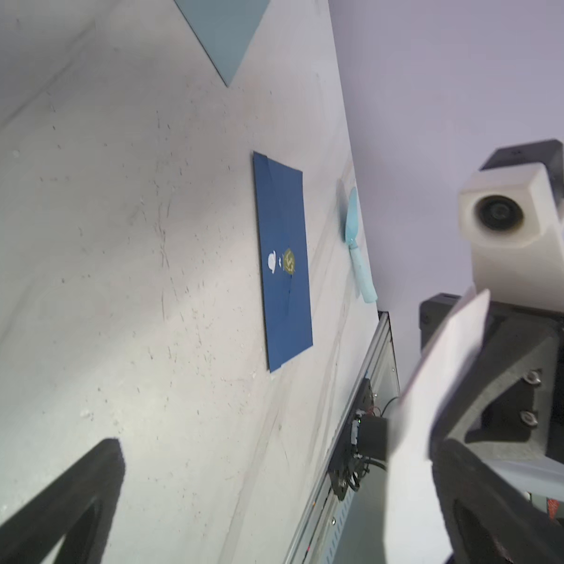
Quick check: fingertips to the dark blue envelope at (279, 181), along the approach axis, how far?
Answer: 320 mm
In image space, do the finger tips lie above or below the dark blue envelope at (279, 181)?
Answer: below
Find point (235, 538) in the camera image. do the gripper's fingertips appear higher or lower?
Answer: higher
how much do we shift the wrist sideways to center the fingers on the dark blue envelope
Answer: 4 mm to the left
